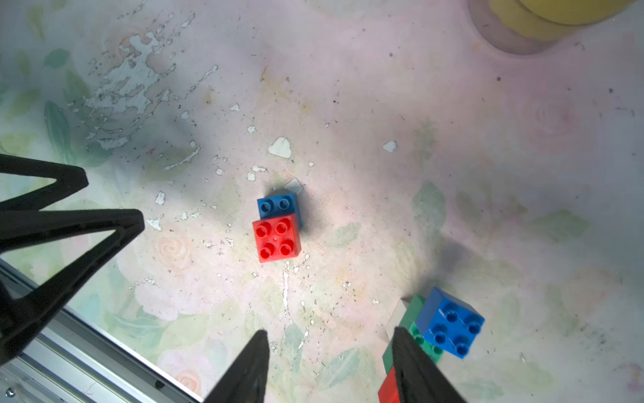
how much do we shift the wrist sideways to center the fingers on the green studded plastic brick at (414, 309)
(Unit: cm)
Something like 7.3 cm right.
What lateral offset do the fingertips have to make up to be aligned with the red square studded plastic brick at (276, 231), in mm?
38 mm left to line up with the red square studded plastic brick at (276, 231).
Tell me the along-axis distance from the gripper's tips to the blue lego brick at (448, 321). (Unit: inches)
Around 1.7 in forward.
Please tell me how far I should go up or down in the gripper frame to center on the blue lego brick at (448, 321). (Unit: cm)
The TCP, moving up or down in gripper coordinates to center on the blue lego brick at (448, 321), needs to go 4.4 cm down.
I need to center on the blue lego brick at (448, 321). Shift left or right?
Hmm, right.
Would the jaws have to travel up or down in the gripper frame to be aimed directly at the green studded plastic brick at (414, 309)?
In the end effector's frame, the vertical direction toward the green studded plastic brick at (414, 309) is down.
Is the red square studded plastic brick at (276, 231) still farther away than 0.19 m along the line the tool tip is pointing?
nope
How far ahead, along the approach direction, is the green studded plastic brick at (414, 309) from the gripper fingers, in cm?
I'd say 7.0 cm.
